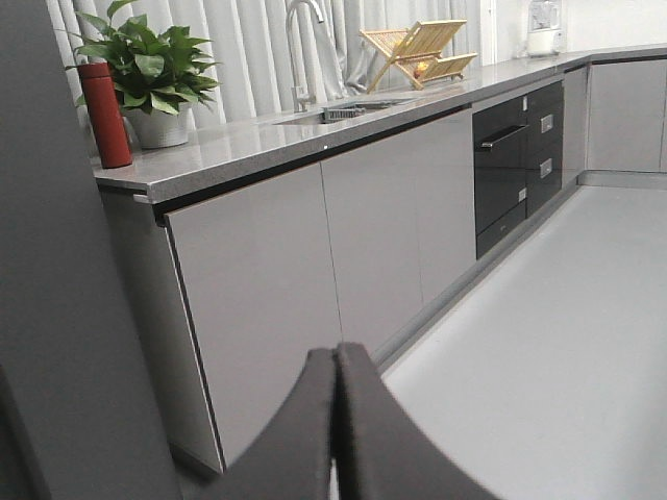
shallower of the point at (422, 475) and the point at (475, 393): point at (422, 475)
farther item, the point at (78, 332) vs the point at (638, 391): point at (638, 391)
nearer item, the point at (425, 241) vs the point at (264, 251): point at (264, 251)
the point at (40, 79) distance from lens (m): 0.79
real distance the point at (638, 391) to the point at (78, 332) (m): 1.44
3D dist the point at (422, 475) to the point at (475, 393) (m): 1.52
